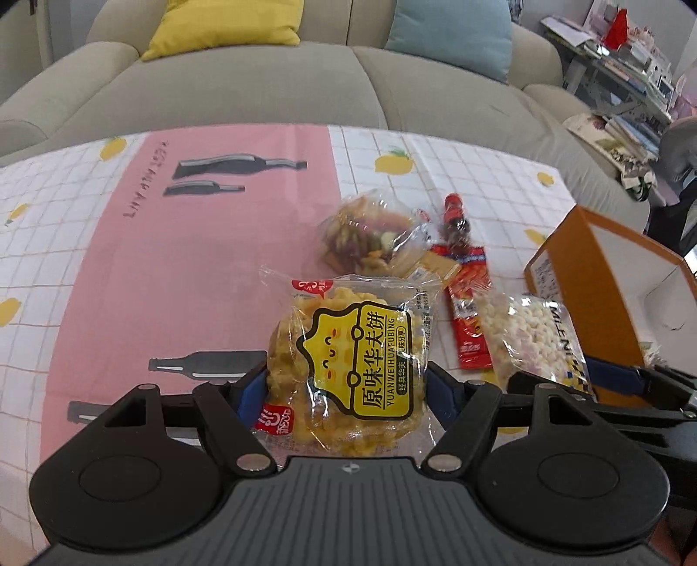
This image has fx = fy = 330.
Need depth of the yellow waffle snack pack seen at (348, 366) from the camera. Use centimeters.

about 13.3 cm

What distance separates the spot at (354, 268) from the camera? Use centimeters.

about 28.1 cm

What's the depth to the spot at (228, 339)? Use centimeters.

about 24.7 cm

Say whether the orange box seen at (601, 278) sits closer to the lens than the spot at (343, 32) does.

yes

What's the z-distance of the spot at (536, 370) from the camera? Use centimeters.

about 16.0 cm

